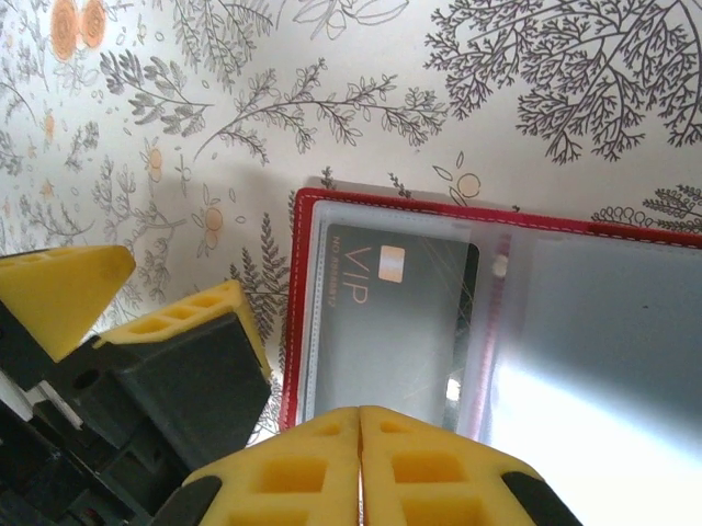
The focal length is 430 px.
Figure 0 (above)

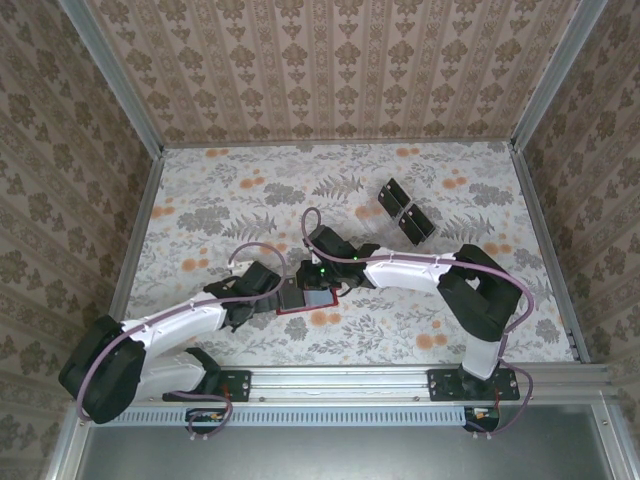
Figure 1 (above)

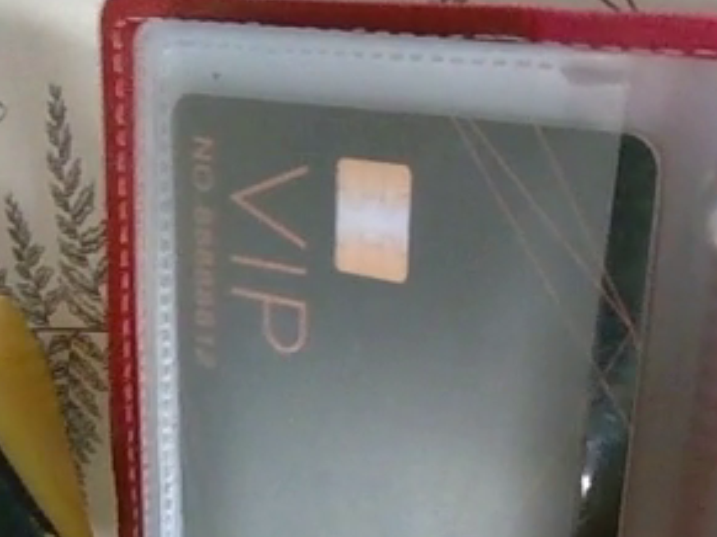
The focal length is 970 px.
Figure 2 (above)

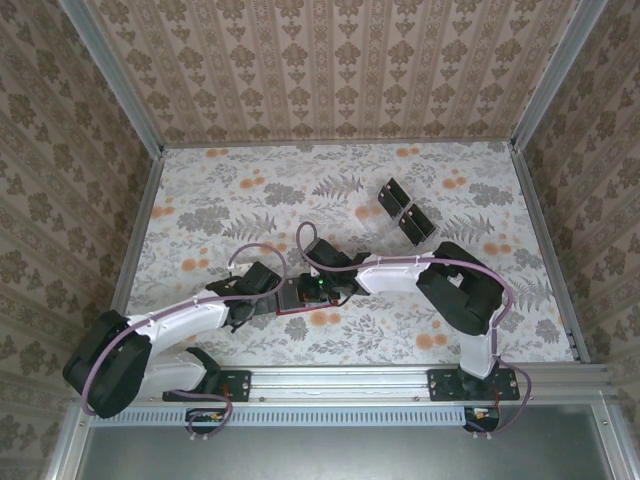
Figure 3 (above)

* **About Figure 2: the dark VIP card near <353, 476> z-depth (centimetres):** 11
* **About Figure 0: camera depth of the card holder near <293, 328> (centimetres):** 18
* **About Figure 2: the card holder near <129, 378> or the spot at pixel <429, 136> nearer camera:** spot at pixel <429, 136>
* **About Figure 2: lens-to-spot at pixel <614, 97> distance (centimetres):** 8
